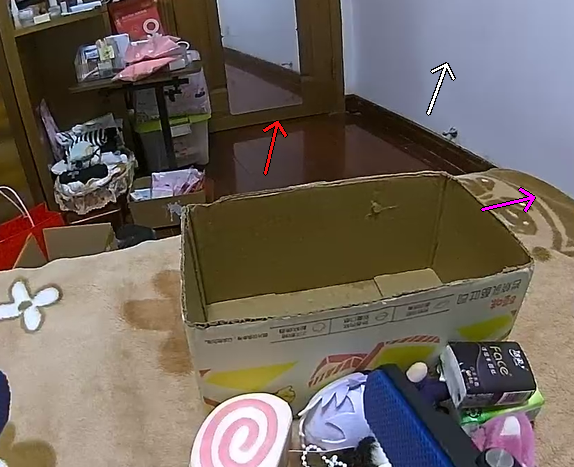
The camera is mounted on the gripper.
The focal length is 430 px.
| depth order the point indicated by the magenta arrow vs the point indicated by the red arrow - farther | The point indicated by the red arrow |
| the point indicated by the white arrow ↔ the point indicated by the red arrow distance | 0.956 m |
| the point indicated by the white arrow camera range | 1.566 m |
